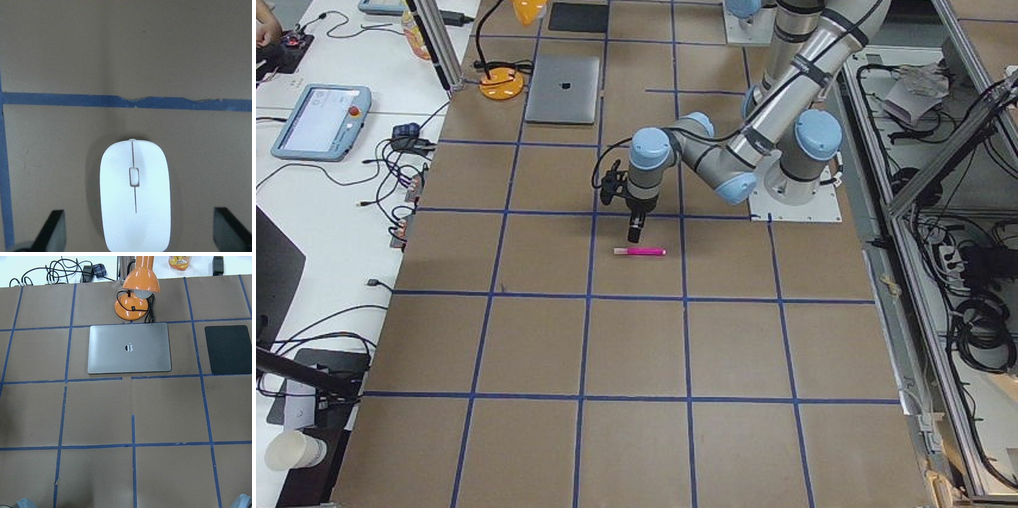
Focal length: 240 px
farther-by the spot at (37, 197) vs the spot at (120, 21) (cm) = 4
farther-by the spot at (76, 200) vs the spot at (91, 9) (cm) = 4
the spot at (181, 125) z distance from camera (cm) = 21
